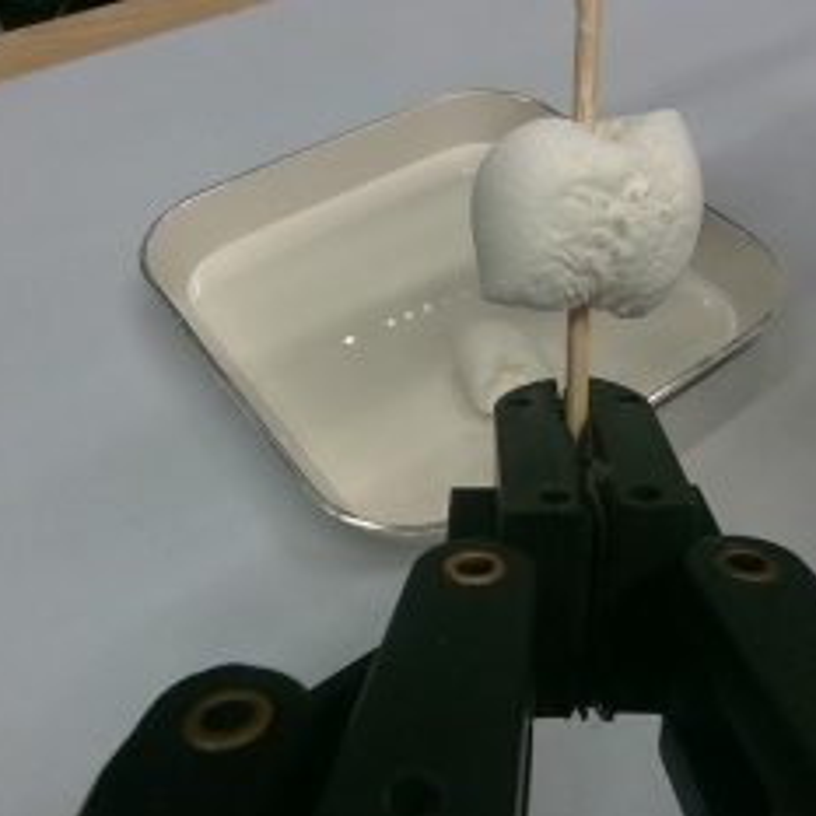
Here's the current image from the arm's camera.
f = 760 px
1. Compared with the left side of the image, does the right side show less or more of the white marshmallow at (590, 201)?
more
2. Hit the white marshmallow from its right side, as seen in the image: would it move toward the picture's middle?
yes
